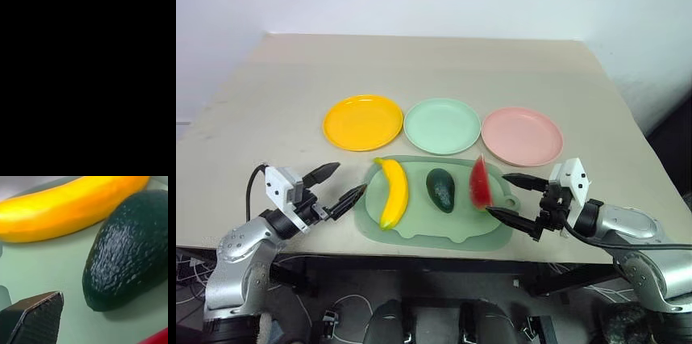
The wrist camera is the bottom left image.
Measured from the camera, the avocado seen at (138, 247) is 7.4 in away.
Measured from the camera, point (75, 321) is 8.3 in away.
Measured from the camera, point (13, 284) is 9.7 in away.
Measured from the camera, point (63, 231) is 10.4 in away.
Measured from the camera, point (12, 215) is 10.2 in away.
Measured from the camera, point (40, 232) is 10.2 in away.
